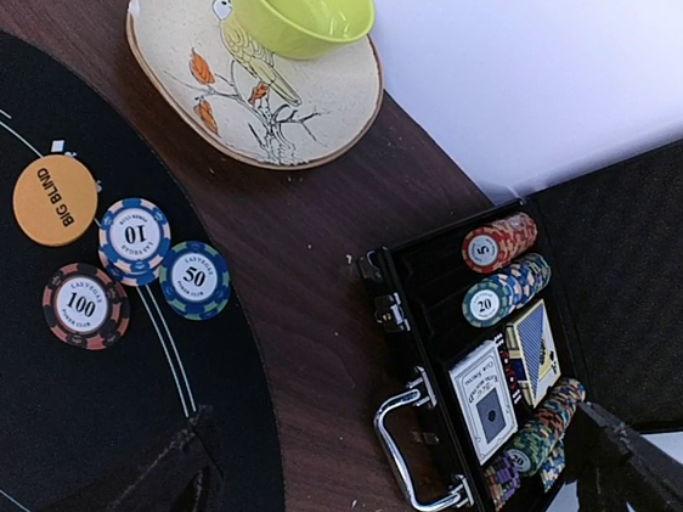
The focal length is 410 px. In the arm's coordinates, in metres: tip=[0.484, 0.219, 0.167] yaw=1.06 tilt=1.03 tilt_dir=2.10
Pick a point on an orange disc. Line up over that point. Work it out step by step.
Orange disc: at (54, 196)
Going straight down, the gripper lands at: (219, 403)
Error right in the image ~ -0.110 m
Error up in the image ~ 0.090 m
Image right, in the arm's axes = (cos(yaw), sin(yaw)) = (cos(1.06), sin(1.06)) = (0.489, 0.872)
Image up, in the arm's axes = (-sin(yaw), cos(yaw)) = (-0.872, 0.489)
Move = error right * image right + error up * image up = -0.110 * (0.489, 0.872) + 0.090 * (-0.872, 0.489) = (-0.132, -0.052) m
New position = tip + move = (0.484, 0.219) + (-0.132, -0.052) = (0.352, 0.167) m
Length of the move = sqrt((-0.132)**2 + (-0.052)**2) = 0.142 m
Lined up to begin with (within 0.02 m)? 0.142 >= 0.02, so no
